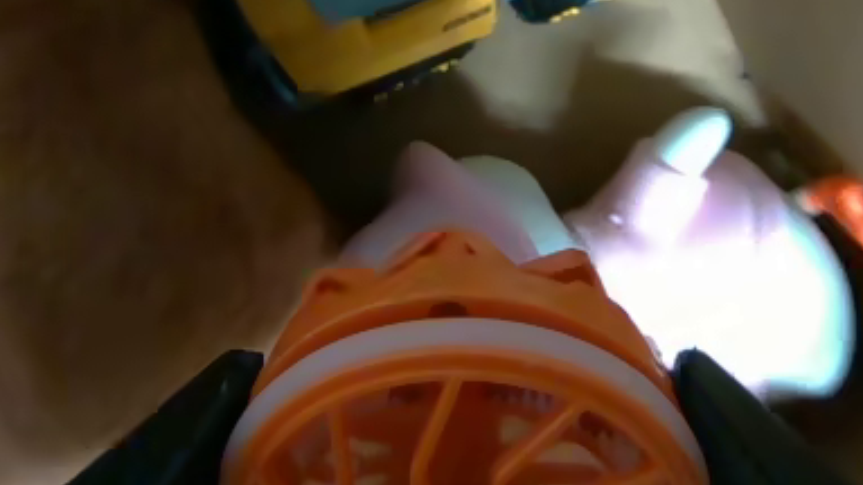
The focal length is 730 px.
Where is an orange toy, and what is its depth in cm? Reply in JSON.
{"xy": [463, 413], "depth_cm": 7.0}
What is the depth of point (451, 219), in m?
0.122
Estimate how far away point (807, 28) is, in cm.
13.6
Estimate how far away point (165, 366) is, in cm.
10.8
